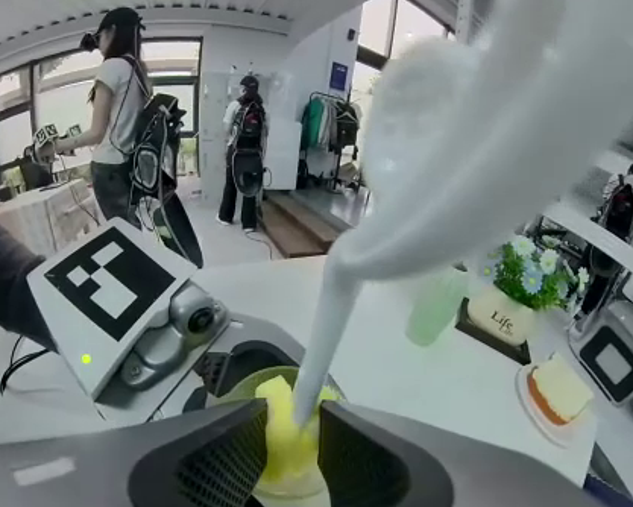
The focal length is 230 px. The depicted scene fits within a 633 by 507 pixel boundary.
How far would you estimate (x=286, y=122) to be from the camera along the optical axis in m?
3.02

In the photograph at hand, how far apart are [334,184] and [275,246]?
2.08m

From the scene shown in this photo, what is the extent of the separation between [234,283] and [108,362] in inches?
12.17

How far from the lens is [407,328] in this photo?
1.048 feet

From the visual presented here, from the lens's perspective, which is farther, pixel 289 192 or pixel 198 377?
pixel 289 192

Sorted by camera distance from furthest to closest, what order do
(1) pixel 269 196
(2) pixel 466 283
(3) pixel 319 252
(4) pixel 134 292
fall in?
(1) pixel 269 196, (3) pixel 319 252, (2) pixel 466 283, (4) pixel 134 292

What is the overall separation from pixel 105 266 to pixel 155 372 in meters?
0.07

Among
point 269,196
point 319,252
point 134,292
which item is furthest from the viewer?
point 269,196

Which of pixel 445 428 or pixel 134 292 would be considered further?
pixel 445 428

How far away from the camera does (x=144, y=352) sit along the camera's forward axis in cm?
9.5

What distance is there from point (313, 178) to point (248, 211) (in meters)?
1.57

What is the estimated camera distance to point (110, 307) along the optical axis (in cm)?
8.6

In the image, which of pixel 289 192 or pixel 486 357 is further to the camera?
pixel 289 192

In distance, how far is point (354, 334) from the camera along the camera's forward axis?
0.31 metres

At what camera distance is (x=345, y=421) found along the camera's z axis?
0.241ft

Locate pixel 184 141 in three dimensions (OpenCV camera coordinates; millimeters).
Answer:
(-1944, -1761, 3053)

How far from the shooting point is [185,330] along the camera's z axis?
0.11m

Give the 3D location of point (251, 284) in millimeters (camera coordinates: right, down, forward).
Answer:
(-113, 52, 379)

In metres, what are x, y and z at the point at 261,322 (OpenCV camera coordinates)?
(-0.043, 0.054, 0.170)

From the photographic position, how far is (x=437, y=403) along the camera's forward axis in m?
0.22

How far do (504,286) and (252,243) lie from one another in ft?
7.27

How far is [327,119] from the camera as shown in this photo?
3.30 metres

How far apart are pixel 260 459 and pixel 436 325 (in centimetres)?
27.6
